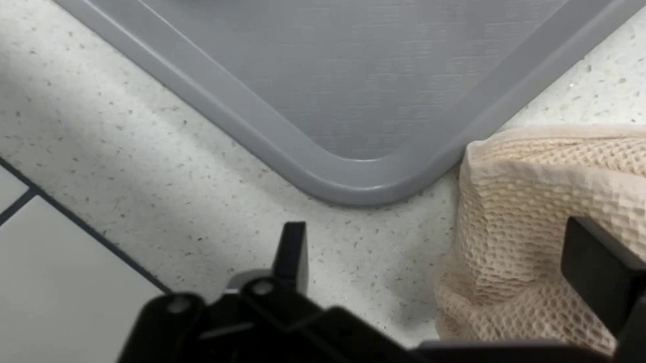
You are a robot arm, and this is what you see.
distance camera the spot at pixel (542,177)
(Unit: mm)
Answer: 191 mm
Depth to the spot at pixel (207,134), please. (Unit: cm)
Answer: 26.6 cm
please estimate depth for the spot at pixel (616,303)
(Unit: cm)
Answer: 12.4 cm
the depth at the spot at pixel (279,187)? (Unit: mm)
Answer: 280 mm
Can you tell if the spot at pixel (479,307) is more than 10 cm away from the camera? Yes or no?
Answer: yes
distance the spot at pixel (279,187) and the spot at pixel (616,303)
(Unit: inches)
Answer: 7.5 in
